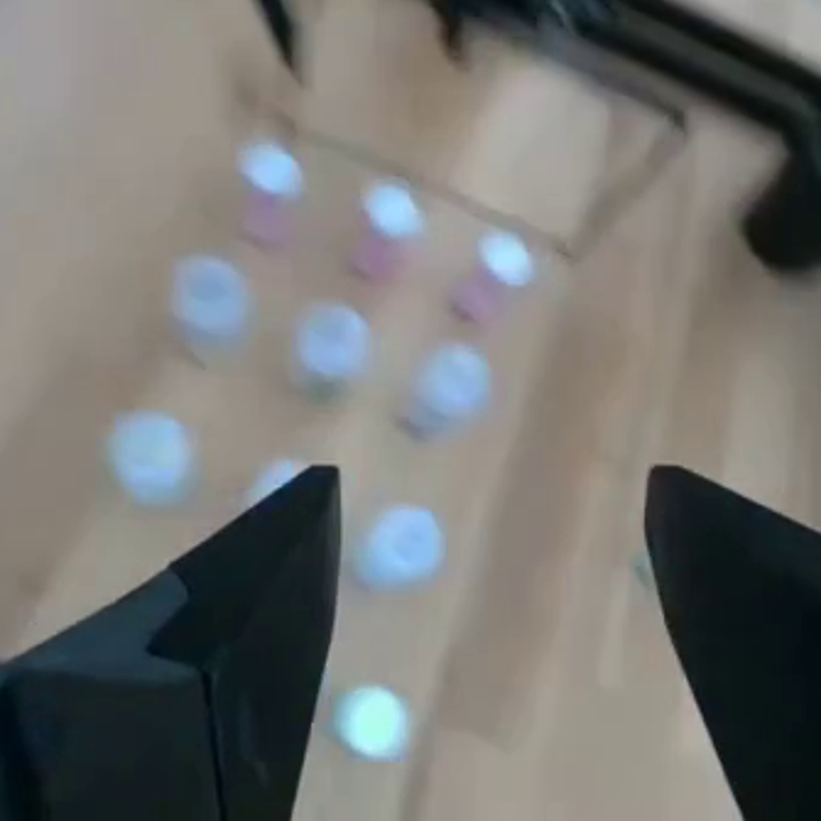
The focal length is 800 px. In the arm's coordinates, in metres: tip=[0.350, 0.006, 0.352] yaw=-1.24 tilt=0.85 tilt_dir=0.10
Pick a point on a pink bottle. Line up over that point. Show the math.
Pink bottle: at (395, 224)
Spot straight below the gripper: (249, 709)
Offset right in the image ≈ 0.045 m
Offset up in the image ≈ 0.234 m
Image right, in the arm's axes = (cos(yaw), sin(yaw)) = (cos(-1.24), sin(-1.24)) = (0.325, -0.946)
Image up, in the arm's axes = (-sin(yaw), cos(yaw)) = (0.946, 0.325)
Move = offset right × image right + offset up × image up = 0.045 × (0.325, -0.946) + 0.234 × (0.946, 0.325) = (0.236, 0.033) m
Target = tip + move = (0.350, 0.006) + (0.236, 0.033) = (0.586, 0.039) m
Length of the move = √(0.236² + 0.033²) = 0.238 m
Lined up to begin with (within 0.02 m)? 0.238 ≥ 0.02, so no
